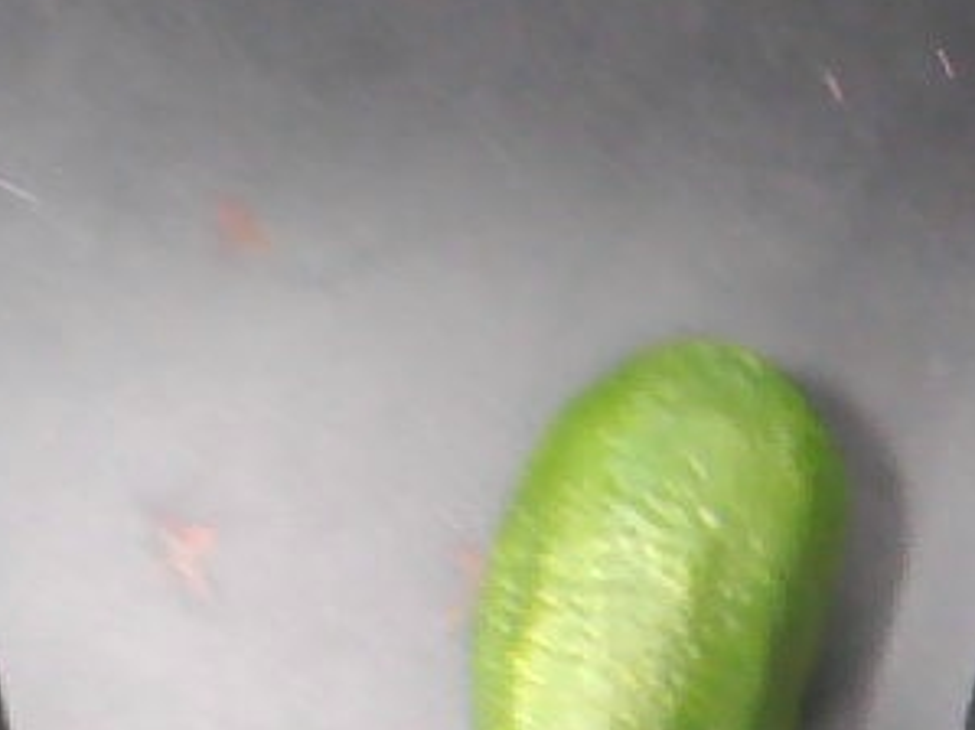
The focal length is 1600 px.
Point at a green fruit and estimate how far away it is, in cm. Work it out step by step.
Location: (663, 558)
Edge pixels: (488, 580), (812, 656)
Span in pixels = sqrt((812 - 488)^2 + (656 - 580)^2) = 333 px
Physical span ≈ 4.9 cm
Distance from the camera = focal length * physical span / span in pixels = 1600 * 4.9 / 333 = 23.5 cm
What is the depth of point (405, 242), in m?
0.290
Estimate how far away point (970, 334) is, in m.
0.267
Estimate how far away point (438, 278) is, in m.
0.288
